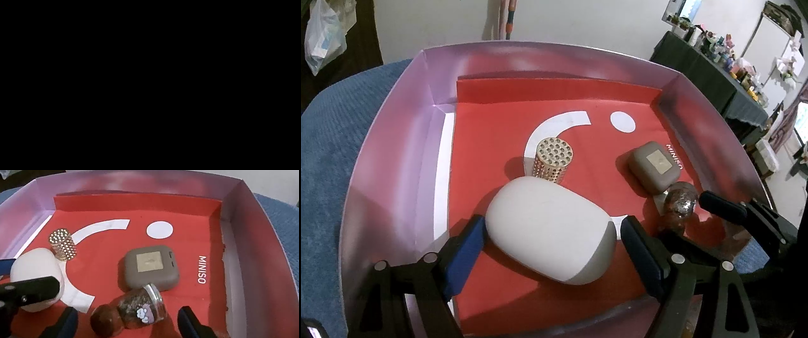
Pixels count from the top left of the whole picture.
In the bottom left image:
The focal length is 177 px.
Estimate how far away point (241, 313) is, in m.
0.127
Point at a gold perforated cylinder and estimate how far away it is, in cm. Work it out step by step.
Pixel: (63, 244)
Endpoints: (52, 249), (73, 240)
Size in pixels = √((73 − 52)² + (249 − 240)²) = 23 px
Real size ≈ 2.6 cm
Depth = focal length × real size / size in pixels = 177 × 2.6 / 23 = 20.0 cm
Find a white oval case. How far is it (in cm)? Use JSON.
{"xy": [34, 262], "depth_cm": 16.7}
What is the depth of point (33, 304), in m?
0.140
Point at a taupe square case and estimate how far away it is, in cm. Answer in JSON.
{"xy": [149, 269], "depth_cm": 15.2}
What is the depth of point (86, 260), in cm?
19.8
